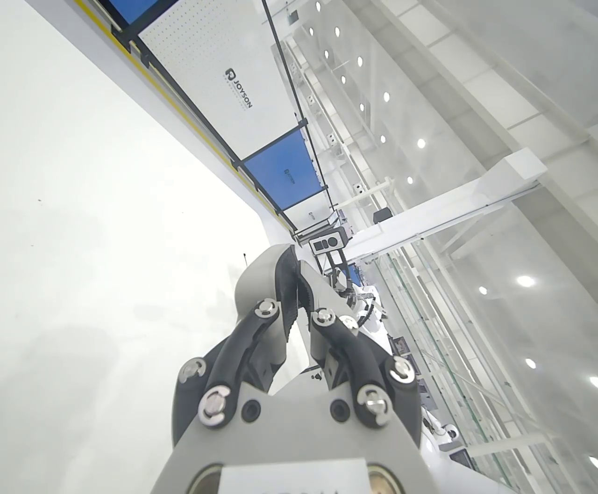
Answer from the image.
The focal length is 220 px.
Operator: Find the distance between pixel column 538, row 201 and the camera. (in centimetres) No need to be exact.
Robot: Close to 299 cm.
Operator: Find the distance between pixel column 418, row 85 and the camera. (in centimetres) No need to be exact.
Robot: It's roughly 370 cm from the lens.
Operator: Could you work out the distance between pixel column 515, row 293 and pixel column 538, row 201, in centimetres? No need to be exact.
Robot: approx 140 cm
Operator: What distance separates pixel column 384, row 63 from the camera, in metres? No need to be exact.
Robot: About 3.96 m.
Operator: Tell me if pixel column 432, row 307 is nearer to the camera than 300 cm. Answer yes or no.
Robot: no
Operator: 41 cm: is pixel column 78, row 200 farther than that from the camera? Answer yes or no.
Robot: no
